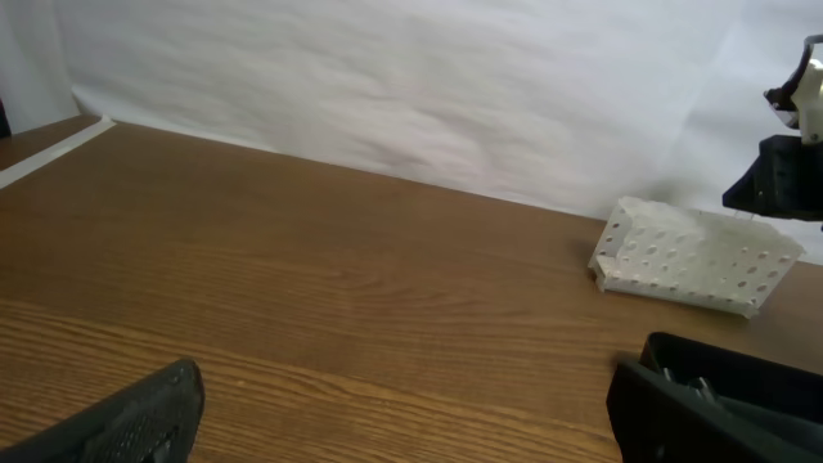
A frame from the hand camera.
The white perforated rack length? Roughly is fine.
19 cm

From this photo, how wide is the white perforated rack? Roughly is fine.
10 cm

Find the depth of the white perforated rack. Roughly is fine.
44 cm

